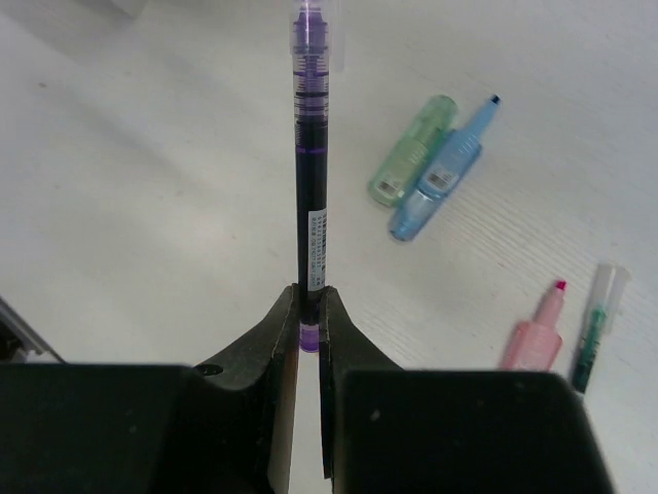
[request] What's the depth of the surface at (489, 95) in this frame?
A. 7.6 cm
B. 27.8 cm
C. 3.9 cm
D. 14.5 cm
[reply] B.
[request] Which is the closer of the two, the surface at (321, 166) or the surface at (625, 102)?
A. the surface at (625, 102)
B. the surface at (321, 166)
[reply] B.
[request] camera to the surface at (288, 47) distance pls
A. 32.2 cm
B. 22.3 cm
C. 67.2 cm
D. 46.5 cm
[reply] A.
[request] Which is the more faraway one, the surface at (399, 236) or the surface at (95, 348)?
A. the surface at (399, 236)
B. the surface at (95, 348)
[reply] B.
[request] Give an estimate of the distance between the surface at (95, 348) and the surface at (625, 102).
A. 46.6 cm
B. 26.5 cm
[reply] A.
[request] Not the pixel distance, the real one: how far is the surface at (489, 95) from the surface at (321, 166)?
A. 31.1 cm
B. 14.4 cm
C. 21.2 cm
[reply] C.
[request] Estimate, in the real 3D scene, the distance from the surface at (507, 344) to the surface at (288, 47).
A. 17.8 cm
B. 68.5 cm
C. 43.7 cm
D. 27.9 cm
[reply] D.
